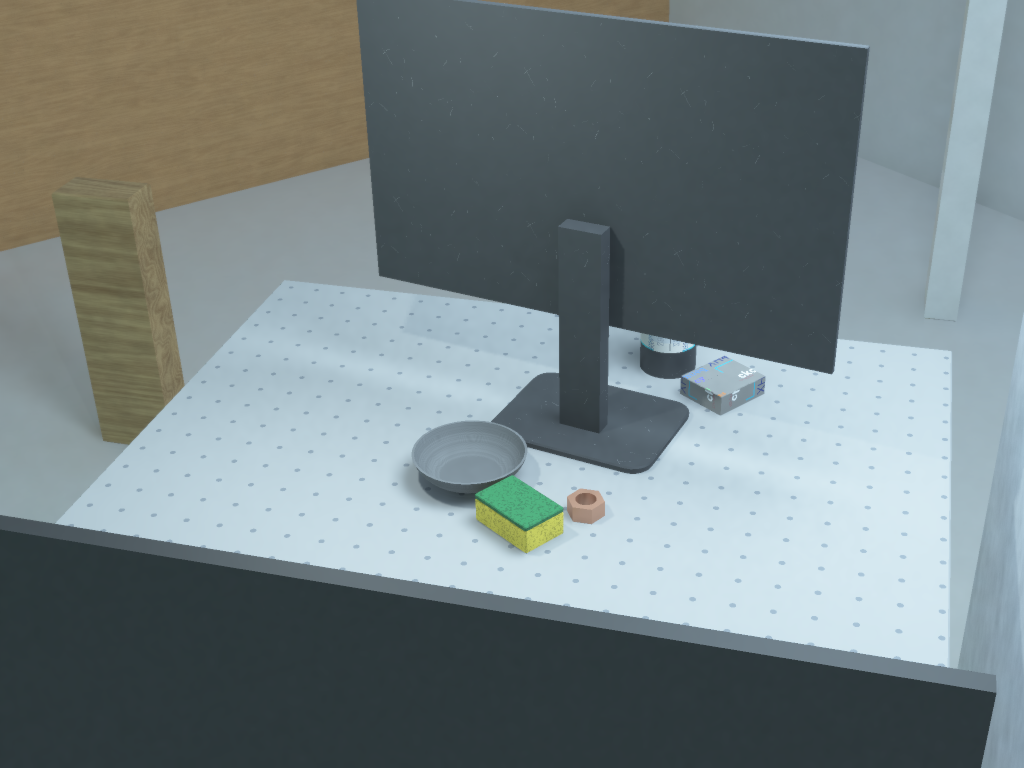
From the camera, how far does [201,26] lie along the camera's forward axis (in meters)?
4.423

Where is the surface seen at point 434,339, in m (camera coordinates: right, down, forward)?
(-0.110, -0.063, 1.945)

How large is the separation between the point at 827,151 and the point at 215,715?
0.834 meters

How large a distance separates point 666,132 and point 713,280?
7.03 inches

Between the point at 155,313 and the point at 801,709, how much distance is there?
2355 mm

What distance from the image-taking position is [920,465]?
5.387 feet

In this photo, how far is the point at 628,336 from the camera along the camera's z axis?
1938 millimetres

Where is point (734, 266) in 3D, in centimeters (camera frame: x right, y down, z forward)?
(25.0, -13.2, 153.3)

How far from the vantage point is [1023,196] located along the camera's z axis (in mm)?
4334

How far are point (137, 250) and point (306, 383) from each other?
1359mm

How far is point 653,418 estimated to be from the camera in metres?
1.729

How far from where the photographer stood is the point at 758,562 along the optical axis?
148.9 cm

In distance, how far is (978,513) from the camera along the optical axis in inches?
119.11

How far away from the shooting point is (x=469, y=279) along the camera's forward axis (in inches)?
67.68

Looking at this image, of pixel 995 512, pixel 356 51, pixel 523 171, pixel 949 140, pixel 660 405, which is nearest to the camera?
pixel 523 171

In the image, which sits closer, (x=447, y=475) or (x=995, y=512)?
(x=447, y=475)
